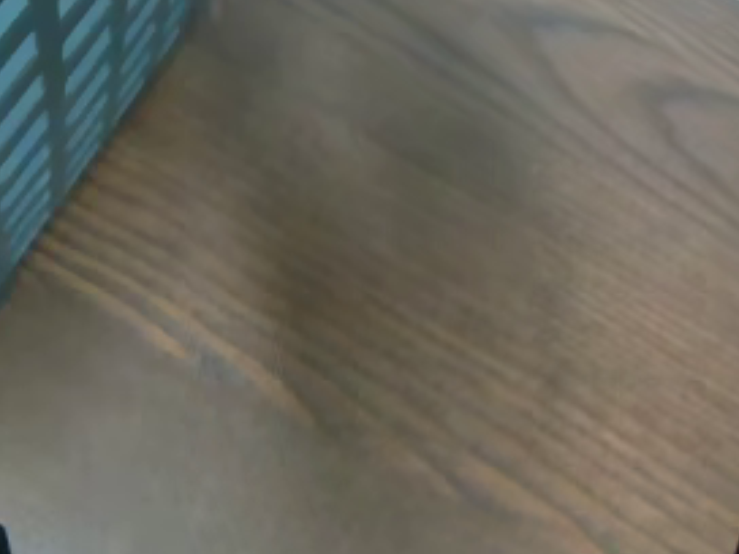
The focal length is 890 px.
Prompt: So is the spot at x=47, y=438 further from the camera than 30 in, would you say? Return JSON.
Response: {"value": false}

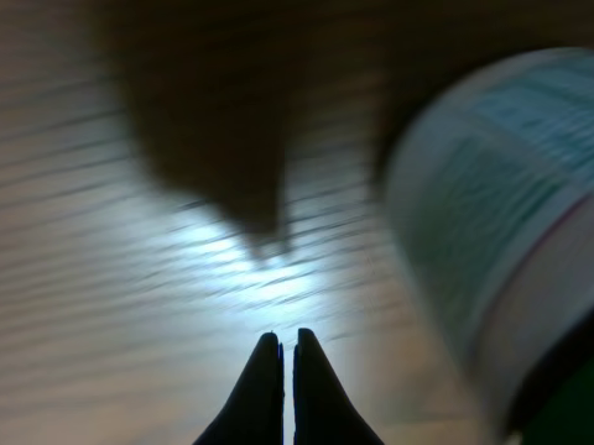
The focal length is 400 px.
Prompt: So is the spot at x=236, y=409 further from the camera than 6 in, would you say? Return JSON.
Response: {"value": false}

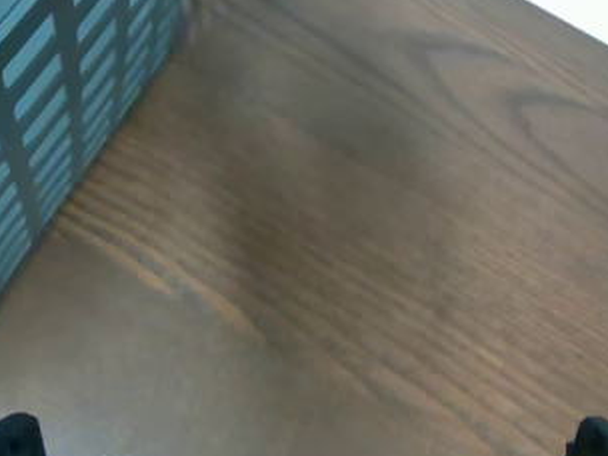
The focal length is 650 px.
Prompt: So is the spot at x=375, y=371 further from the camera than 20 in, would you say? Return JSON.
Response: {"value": false}

